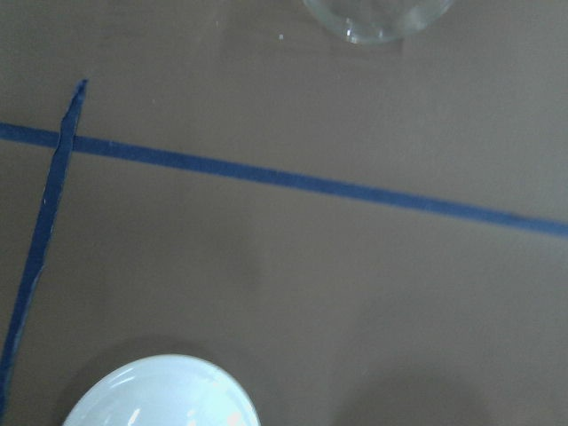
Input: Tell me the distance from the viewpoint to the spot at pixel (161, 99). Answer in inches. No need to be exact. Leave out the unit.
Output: 10
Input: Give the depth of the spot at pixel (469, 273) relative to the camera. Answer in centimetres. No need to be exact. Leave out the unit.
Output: 27
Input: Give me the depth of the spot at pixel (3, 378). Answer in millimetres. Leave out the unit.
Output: 217
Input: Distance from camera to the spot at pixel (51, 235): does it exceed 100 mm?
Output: Yes
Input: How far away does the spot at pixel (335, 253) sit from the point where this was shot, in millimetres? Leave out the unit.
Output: 258
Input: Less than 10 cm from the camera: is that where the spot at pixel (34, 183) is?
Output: No
